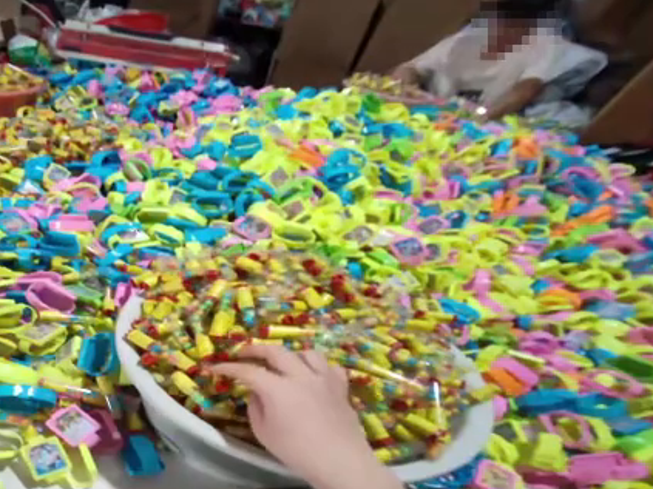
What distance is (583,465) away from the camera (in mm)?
604

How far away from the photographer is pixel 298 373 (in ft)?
1.10

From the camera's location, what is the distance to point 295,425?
0.30 m

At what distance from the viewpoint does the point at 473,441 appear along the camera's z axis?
1.416 ft

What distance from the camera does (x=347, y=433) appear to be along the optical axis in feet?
1.02

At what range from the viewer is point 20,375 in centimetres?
36.3

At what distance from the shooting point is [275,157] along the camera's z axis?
793 mm
